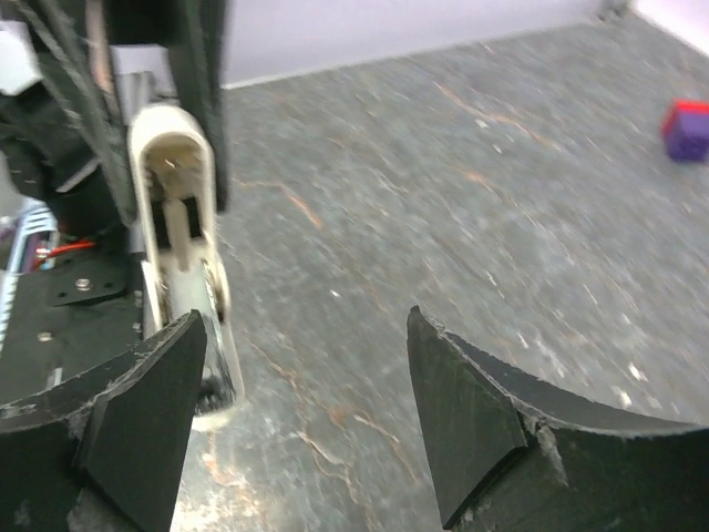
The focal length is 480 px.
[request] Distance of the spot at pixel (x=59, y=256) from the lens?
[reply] 41.8cm
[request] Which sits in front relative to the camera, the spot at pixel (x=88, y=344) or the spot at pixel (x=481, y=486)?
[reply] The spot at pixel (x=481, y=486)
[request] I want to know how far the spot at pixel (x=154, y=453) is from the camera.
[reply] 9.7cm
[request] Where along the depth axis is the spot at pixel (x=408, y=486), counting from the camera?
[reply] 30.5cm
